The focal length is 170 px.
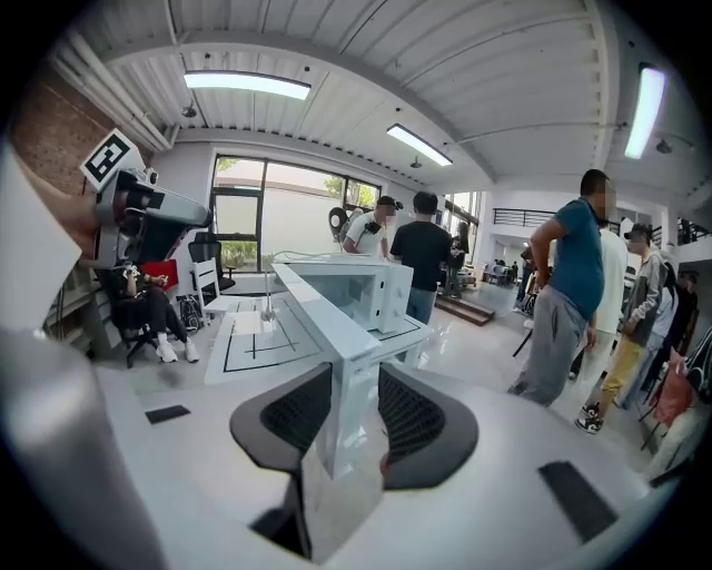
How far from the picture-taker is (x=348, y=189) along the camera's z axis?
136.99 inches

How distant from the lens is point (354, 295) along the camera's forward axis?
691 mm

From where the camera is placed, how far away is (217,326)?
1.72 m

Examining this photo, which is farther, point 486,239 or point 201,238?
point 486,239

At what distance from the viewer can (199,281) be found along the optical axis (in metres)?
1.24

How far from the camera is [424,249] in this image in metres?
1.24

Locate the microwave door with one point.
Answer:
[332,324]

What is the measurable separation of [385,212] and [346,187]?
7.754 feet

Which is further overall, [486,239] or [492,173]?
[486,239]

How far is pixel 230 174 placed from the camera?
2315 mm

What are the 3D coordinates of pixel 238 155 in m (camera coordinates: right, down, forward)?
(-2.123, -2.312, 2.243)

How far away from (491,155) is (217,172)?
15.351ft

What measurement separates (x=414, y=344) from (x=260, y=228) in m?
3.27

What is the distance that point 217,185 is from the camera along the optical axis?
2.26 meters

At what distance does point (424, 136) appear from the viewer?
1973 millimetres

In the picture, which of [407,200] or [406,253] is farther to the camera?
[407,200]

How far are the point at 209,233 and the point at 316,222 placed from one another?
78.77 inches

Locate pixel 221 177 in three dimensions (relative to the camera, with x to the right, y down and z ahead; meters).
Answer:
(-2.408, -1.894, 2.256)
